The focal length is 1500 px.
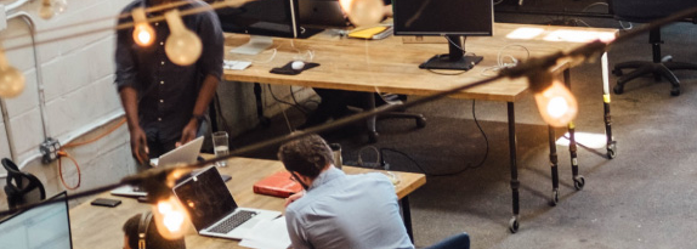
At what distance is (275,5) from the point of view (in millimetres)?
8081

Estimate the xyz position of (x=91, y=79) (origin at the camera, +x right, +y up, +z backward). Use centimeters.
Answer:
(-129, 23, -773)

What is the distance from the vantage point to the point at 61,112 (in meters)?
7.56

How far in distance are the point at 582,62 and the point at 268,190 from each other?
3.69 m

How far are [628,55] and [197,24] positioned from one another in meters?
3.61

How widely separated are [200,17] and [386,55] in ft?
3.64

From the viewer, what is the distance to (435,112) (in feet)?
28.6

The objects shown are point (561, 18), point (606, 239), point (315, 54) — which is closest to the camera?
point (606, 239)

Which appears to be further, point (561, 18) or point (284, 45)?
point (561, 18)

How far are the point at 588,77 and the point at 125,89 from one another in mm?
3320

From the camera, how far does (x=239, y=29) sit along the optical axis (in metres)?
8.37

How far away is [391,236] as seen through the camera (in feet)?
16.9

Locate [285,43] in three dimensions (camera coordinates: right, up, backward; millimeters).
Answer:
(-330, 434, -8043)

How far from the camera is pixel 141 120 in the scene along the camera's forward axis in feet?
23.1

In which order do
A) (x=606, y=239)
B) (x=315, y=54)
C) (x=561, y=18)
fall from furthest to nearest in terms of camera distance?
1. (x=561, y=18)
2. (x=315, y=54)
3. (x=606, y=239)

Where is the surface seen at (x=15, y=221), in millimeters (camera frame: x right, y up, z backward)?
(-1022, -297, -4785)

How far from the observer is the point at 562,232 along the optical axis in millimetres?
6774

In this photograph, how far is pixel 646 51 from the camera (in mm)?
9530

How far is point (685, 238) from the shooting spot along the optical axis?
21.4 feet

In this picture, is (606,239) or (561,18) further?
(561,18)

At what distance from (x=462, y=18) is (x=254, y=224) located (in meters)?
2.10

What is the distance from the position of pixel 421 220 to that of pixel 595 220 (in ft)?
2.76
